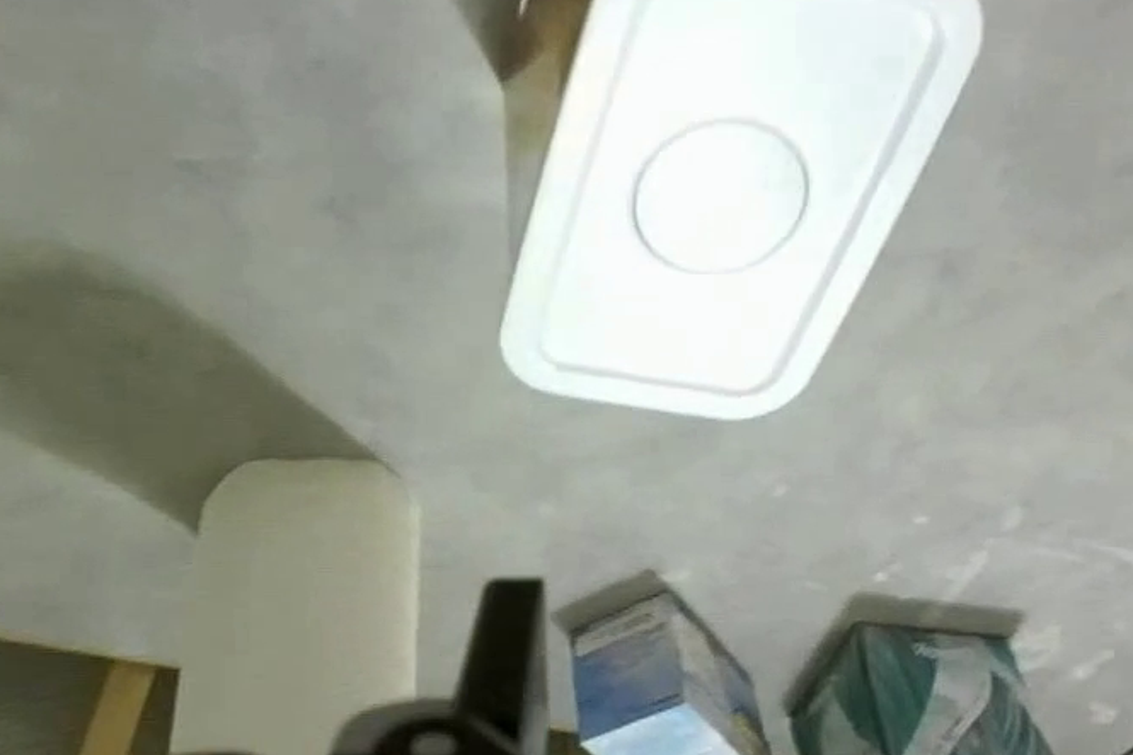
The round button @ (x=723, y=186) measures 50 mm across.
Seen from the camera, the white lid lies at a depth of 332 mm.
